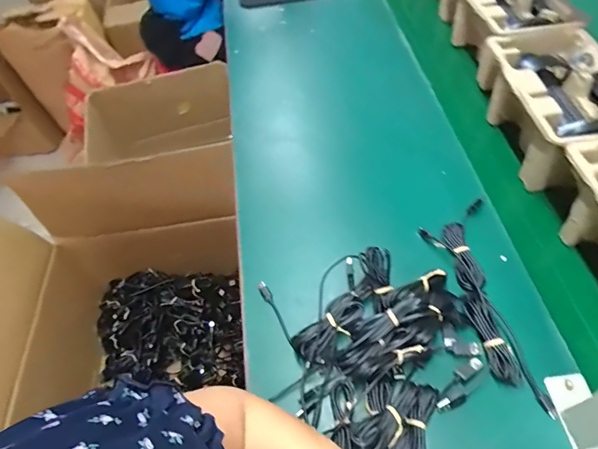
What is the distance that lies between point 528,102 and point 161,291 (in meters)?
0.800

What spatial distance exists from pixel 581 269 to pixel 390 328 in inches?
11.13

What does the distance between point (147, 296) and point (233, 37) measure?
1.945 feet

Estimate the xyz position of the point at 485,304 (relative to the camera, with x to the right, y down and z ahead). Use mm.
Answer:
(209, 90, 462)

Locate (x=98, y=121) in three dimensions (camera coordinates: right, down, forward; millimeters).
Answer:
(-515, -264, 1056)

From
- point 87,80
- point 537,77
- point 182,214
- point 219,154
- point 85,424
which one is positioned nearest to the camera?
point 85,424

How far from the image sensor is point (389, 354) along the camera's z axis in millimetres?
419

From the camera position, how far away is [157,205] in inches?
33.35

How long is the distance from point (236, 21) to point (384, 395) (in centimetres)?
78.6

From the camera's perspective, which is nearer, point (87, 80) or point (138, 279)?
point (138, 279)

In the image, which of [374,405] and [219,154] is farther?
[219,154]

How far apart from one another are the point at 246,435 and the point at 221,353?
2.028 ft

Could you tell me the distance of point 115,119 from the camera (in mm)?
1067

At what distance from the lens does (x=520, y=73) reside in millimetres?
556

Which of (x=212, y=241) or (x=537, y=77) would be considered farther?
(x=212, y=241)

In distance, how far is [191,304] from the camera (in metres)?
0.940

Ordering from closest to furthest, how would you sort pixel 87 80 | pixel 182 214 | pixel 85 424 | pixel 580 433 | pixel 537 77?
pixel 85 424 < pixel 580 433 < pixel 537 77 < pixel 182 214 < pixel 87 80

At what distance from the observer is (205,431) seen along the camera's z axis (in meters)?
0.289

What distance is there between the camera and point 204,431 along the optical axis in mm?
290

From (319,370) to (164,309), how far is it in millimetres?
585

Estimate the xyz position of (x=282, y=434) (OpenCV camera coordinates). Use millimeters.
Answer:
(-14, 184, 360)

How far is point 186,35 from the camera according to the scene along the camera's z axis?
114.3 centimetres

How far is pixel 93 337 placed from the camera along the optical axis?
972mm
